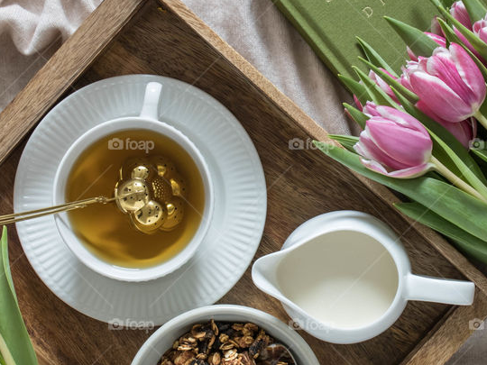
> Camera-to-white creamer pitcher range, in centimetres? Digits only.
64.1
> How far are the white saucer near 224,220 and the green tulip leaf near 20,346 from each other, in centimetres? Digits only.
13.9
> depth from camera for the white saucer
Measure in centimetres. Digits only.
65.2
